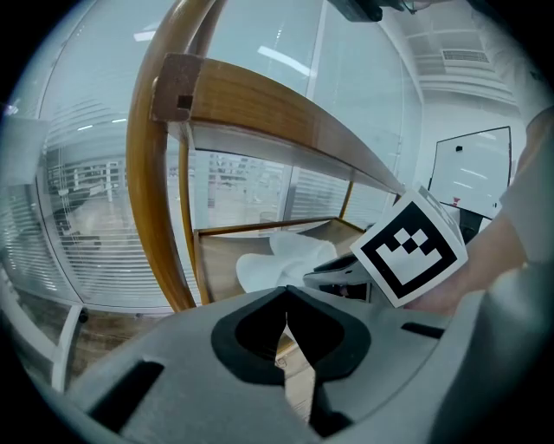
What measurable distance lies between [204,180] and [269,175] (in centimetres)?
23.3

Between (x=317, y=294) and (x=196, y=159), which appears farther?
(x=196, y=159)

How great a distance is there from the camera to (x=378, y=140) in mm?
701

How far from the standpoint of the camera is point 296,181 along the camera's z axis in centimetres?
52.7

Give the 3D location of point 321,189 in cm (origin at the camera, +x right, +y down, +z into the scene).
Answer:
(20.0, -16.9, 61.7)

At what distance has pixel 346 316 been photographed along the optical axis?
6.0cm

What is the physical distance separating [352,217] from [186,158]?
971mm

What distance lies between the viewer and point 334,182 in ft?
2.10

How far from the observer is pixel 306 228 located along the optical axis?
58.3 cm

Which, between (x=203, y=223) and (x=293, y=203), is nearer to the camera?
(x=203, y=223)

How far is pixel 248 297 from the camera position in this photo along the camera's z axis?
8.3 cm

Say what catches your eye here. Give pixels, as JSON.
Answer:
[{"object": "slippers", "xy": [274, 258]}, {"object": "whiteboard", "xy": [471, 173]}]

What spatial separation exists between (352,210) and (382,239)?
2.854 ft

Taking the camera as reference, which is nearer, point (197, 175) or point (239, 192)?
point (197, 175)

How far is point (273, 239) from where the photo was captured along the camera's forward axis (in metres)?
0.31

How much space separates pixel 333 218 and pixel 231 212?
0.51m

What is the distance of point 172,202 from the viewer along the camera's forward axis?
363 mm

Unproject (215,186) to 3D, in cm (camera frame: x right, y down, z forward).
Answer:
(-22.1, -12.6, 41.1)
